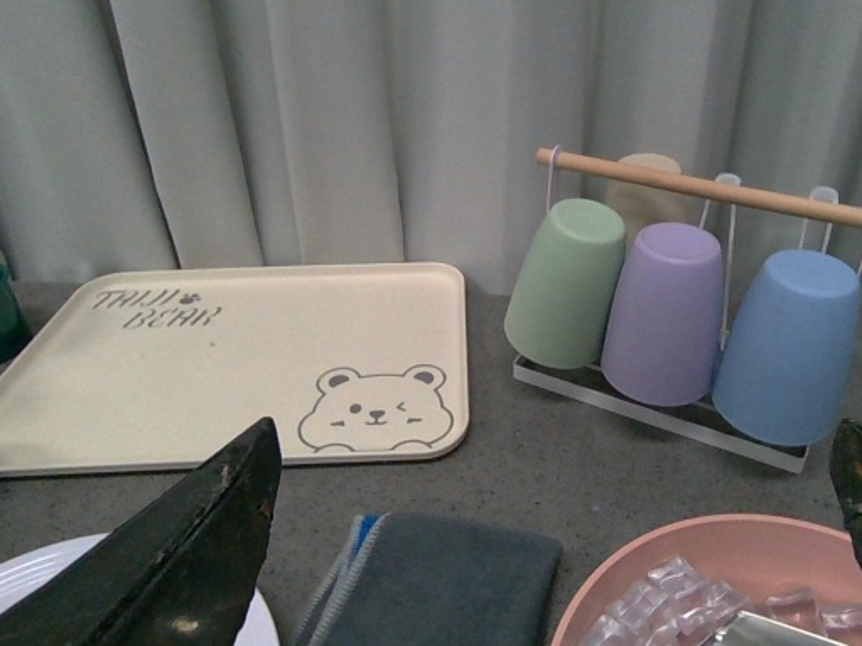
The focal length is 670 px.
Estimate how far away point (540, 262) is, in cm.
45.7
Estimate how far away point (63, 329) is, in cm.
62.6
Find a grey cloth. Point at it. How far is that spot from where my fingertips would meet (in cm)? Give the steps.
Where the fingertips would meet: pixel (539, 435), depth ≈ 10.0 cm
Grey cloth: pixel (427, 597), depth ≈ 36.6 cm
Ahead = object depth - fingertip depth = 36.6 - 10.0 = 26.6 cm
Right of the fingertips ≈ -4.0 cm
Down from the fingertips ≈ 14.9 cm
Straight-line distance = √(ahead² + right² + down²) = √(26.6² + (-4.0)² + 14.9²) = 30.8 cm
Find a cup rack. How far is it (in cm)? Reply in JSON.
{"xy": [697, 420], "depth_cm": 48.2}
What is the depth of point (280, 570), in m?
0.400
